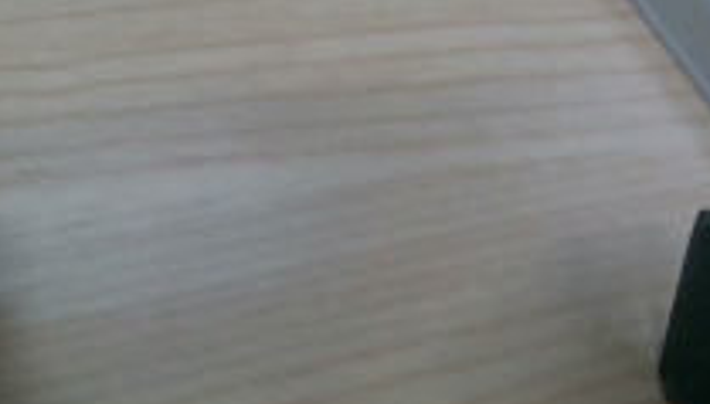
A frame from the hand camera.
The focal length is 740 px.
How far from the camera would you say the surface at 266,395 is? It's about 9.5 centimetres away.
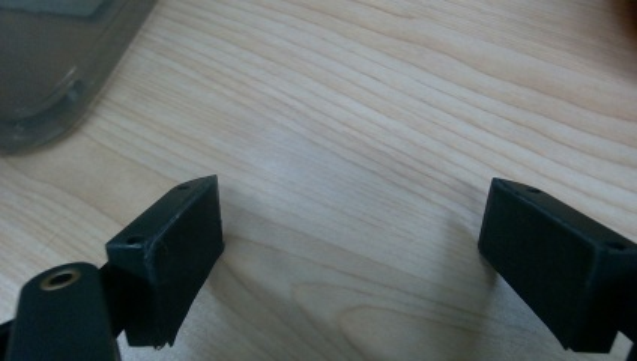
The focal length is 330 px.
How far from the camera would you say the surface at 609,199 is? It's about 10.8 centimetres away.
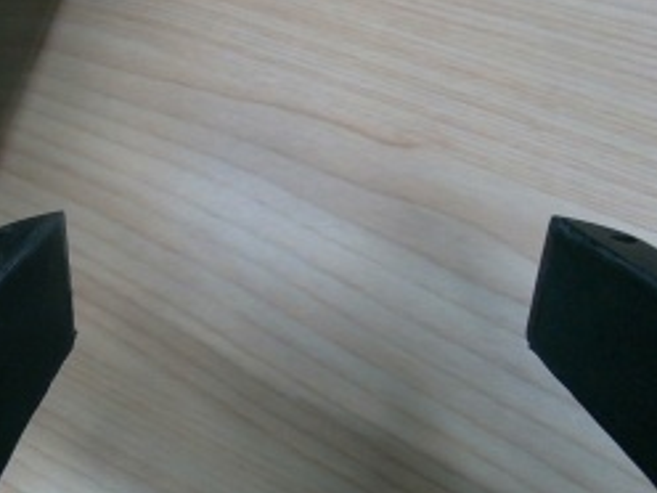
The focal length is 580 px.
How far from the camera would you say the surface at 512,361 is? It's about 13.8 centimetres away.
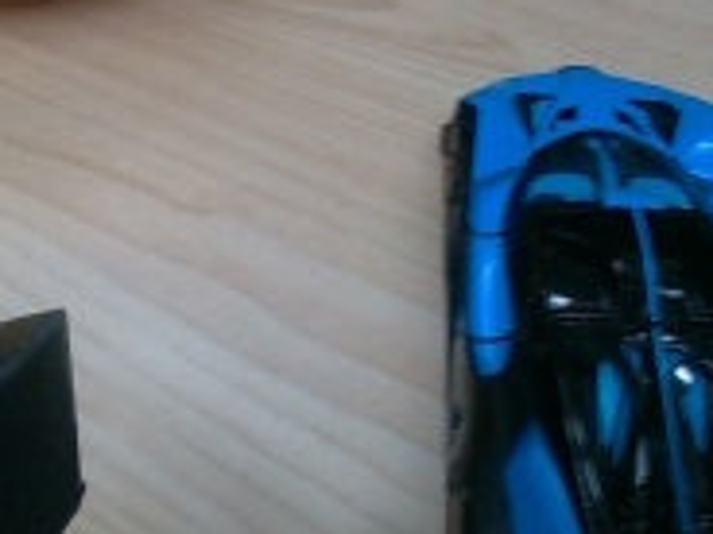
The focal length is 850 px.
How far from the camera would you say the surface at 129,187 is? It's about 21.2 centimetres away.
